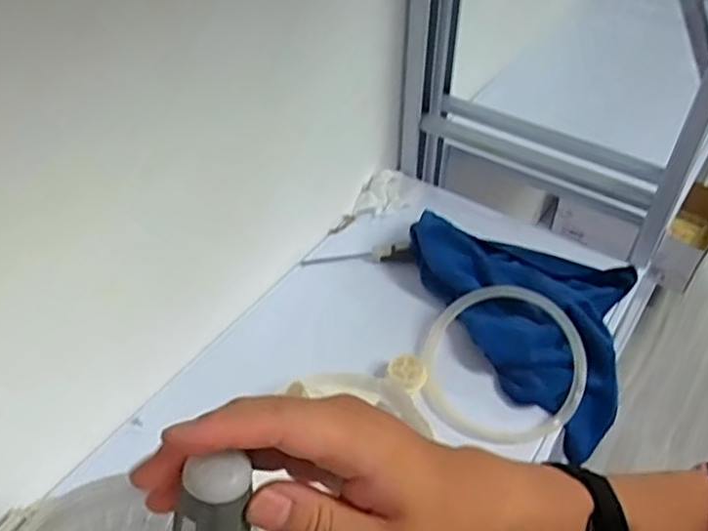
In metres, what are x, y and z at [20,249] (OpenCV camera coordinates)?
(-0.443, -0.021, 0.873)

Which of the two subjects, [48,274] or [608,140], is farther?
[608,140]

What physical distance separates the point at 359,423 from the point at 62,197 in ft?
2.391

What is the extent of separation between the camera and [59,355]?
3.038 feet

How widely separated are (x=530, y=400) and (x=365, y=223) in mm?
376

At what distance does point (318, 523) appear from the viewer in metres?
0.269

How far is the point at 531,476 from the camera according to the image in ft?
1.155

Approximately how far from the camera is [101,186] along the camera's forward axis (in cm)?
89.3

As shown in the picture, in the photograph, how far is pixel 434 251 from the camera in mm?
867

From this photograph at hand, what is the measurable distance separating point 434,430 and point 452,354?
0.368 feet

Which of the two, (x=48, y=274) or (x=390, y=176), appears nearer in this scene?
(x=48, y=274)

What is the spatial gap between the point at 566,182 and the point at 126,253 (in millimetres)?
671

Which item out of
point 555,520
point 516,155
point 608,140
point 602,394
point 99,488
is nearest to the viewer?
point 555,520

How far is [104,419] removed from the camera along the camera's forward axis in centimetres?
94.1

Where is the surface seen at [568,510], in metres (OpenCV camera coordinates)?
(0.112, 0.128, 0.342)

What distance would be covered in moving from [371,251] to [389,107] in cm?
24.6

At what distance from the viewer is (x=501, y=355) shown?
783 mm

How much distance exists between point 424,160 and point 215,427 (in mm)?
912

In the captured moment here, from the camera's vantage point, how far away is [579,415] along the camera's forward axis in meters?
0.747

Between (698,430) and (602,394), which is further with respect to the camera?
(698,430)

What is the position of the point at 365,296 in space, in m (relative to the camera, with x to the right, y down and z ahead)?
(0.016, 0.042, 0.899)

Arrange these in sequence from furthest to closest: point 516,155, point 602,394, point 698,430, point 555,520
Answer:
point 698,430, point 516,155, point 602,394, point 555,520

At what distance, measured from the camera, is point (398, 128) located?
105.8 centimetres
